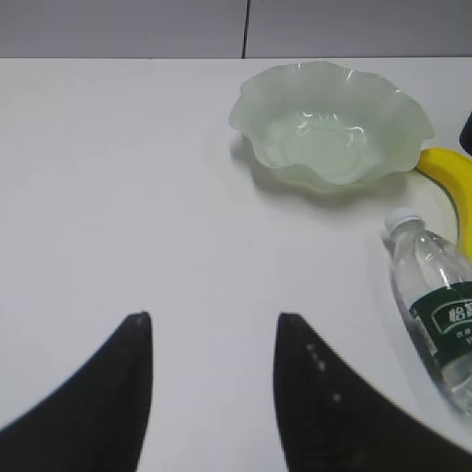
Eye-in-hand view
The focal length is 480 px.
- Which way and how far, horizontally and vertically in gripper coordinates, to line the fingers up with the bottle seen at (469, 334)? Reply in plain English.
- To center the bottle seen at (469, 334) on the tool axis, the gripper moves 0.181 meters to the right and 0.121 meters down.
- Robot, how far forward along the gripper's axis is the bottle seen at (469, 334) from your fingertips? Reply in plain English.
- The approach-axis offset between the TCP and the bottle seen at (469, 334) is 0.188 meters.
